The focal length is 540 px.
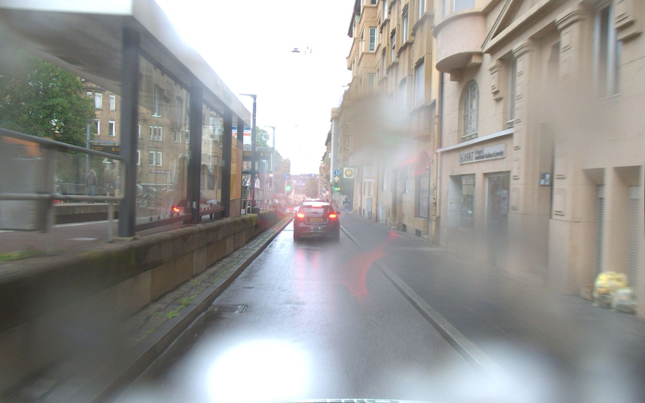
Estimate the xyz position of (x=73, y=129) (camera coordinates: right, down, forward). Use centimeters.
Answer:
(-2214, -571, 4726)

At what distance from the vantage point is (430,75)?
20.1 m

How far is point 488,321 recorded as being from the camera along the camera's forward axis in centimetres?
680

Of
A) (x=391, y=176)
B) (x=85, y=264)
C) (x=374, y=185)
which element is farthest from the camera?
(x=374, y=185)

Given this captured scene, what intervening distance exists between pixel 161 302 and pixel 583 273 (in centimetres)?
657

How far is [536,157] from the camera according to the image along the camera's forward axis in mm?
10845

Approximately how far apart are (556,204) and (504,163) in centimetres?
240

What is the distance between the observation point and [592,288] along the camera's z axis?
27.3 feet

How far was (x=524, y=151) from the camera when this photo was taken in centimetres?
1094

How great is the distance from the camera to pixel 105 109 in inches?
2862

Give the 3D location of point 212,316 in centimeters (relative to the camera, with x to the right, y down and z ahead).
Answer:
(-154, 150, 722)

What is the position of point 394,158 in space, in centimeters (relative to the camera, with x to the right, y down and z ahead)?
(345, -197, 2789)

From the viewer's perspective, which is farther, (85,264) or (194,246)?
(194,246)

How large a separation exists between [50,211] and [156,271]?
259cm

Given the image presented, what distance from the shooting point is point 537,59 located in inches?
425

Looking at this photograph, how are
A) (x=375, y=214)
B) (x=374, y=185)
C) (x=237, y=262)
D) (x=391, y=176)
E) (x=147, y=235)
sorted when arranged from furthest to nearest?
(x=374, y=185)
(x=375, y=214)
(x=391, y=176)
(x=237, y=262)
(x=147, y=235)

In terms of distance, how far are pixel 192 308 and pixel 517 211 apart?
708 centimetres

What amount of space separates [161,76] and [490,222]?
30.9 ft

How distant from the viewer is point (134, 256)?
5.80 metres

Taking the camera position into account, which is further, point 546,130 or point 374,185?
point 374,185

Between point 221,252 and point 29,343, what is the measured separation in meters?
8.11

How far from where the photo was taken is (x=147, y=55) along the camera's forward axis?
737 cm
